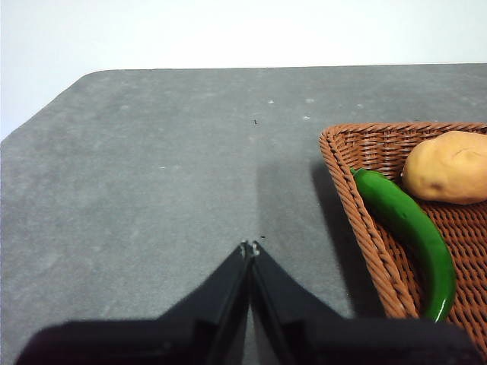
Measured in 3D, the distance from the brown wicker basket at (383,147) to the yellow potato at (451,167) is 7.6 centimeters.
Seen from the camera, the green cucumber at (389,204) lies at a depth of 27.9 centimeters.
